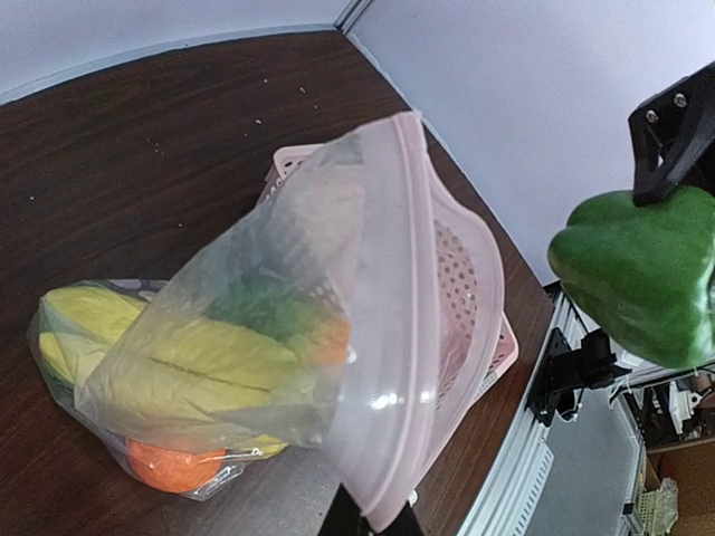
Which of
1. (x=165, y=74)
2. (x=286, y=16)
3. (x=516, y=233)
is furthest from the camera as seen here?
(x=516, y=233)

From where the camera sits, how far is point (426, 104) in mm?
678

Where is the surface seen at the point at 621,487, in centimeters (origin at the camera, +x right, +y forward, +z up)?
(59.3, 64.6, -48.5)

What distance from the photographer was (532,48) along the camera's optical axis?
1.690ft

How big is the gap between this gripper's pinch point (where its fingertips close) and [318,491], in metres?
0.266

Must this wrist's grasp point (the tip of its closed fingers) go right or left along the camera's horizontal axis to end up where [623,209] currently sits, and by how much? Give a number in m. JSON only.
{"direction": "right", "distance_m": 0.106}

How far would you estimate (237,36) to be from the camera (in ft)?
1.533

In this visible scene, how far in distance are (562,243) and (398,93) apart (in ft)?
1.979

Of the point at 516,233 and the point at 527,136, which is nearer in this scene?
the point at 527,136

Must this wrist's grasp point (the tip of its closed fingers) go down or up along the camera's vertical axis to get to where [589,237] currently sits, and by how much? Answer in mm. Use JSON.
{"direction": "up", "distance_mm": 70}

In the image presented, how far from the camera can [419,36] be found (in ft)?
1.989

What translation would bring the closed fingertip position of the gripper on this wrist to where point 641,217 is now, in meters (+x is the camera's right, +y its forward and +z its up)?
(0.109, 0.029, 0.078)

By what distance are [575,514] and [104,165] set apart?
2.818 ft

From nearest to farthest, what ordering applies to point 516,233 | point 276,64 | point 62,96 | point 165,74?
point 62,96 → point 165,74 → point 276,64 → point 516,233

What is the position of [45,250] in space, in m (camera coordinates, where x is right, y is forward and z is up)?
(-0.279, 0.242, 0.025)

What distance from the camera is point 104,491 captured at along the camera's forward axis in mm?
210

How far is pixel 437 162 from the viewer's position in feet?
2.052

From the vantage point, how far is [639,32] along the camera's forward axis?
1.302 feet

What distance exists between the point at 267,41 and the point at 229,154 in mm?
258

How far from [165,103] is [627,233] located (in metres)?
0.451

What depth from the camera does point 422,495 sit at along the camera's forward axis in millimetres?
371

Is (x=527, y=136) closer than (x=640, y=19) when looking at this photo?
No

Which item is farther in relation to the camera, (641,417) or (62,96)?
(641,417)

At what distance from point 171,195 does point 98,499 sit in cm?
28.3

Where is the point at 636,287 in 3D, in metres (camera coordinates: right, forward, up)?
(0.096, 0.111, -0.003)

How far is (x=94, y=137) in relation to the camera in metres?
0.298

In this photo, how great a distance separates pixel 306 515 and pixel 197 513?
0.329ft
